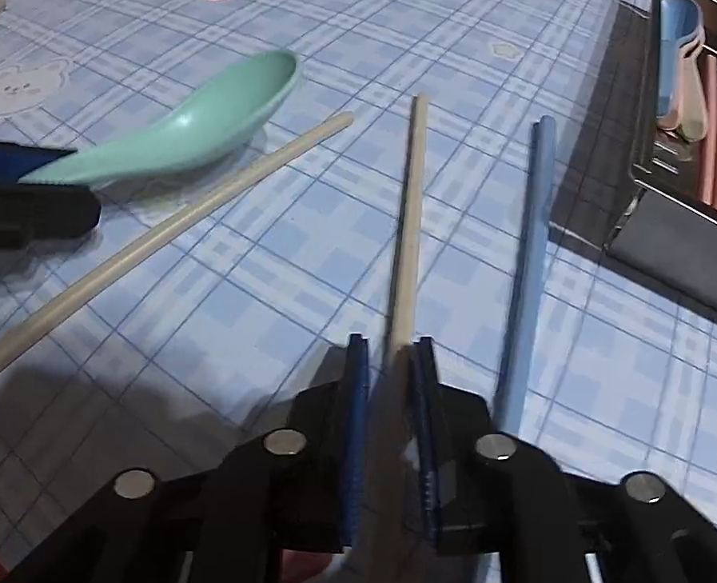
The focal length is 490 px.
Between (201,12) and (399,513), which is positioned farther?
(201,12)

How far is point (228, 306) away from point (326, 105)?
10.2 centimetres

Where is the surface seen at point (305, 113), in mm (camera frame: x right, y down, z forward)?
(-22, -73, 193)

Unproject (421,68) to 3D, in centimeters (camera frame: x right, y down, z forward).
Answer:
(3.0, -10.6, 21.6)

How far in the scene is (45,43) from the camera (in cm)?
22.2

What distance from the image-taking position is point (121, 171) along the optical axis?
0.441ft

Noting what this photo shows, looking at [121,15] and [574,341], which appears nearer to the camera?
[574,341]

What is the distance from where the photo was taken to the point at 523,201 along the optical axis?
0.172 meters

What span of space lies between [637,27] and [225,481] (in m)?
0.373

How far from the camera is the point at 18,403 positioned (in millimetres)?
119

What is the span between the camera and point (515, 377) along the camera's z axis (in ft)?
0.436

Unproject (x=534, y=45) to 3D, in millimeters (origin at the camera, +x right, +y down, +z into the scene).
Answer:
(99, -136, 239)

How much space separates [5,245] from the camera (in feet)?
0.346

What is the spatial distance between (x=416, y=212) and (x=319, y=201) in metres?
0.034

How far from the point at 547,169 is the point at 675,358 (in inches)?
3.45

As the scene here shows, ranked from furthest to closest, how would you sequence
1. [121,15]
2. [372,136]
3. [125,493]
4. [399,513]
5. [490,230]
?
1. [121,15]
2. [372,136]
3. [490,230]
4. [399,513]
5. [125,493]

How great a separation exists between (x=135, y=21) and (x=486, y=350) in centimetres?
25.6

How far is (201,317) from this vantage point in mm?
141

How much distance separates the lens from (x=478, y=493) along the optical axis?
0.250 feet

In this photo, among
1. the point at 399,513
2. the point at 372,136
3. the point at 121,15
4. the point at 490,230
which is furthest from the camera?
the point at 121,15

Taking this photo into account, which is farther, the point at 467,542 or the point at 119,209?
the point at 119,209

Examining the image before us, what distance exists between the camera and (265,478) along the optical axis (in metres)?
0.076

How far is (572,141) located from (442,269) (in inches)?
3.83
